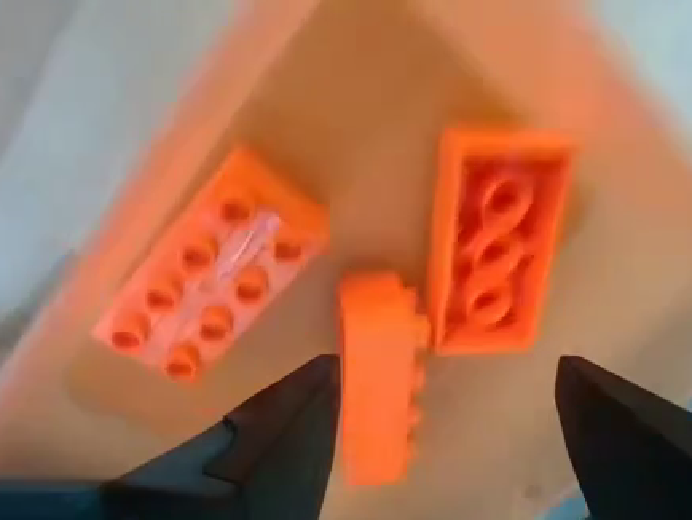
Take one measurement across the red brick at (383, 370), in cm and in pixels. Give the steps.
Physical size ≈ 7.2 cm
Edges: (383, 271), (383, 484)
Size in the image = 484 − 271 = 213 px
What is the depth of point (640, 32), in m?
0.146
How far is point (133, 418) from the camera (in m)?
0.185
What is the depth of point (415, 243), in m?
0.168
